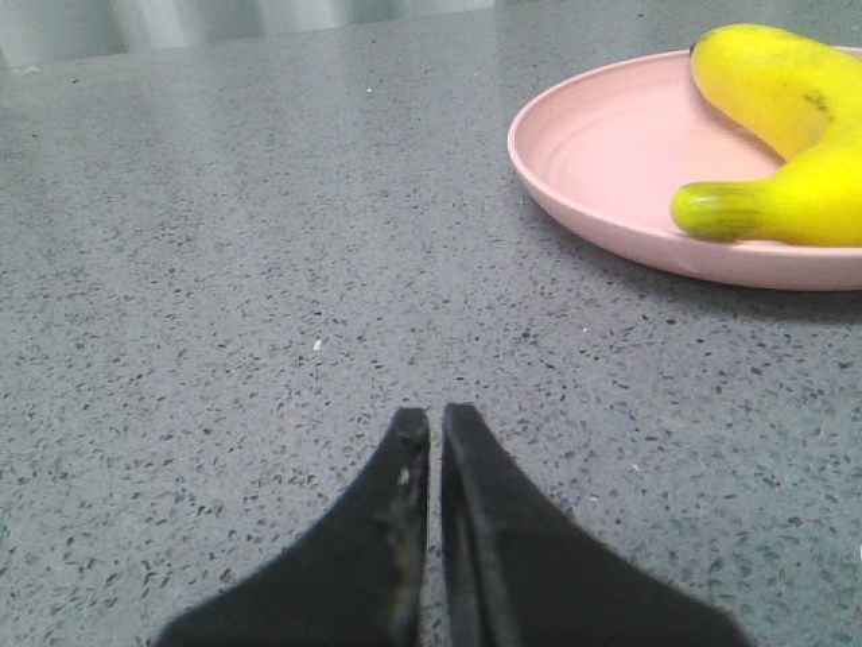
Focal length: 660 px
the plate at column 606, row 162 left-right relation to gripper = right
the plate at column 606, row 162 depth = 0.304 metres
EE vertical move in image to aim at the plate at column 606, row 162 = up
